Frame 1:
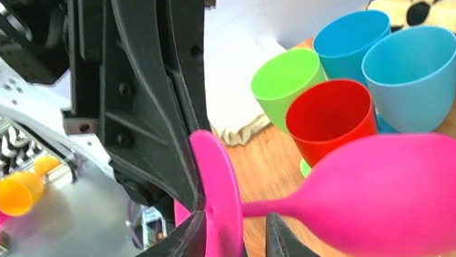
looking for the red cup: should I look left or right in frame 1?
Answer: Right.
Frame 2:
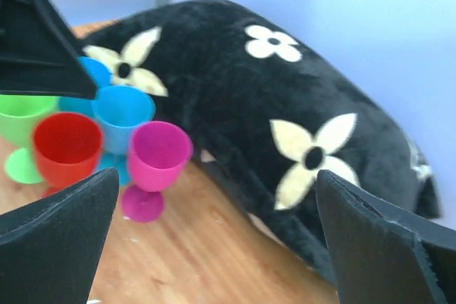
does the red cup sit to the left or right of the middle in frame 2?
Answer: Left.
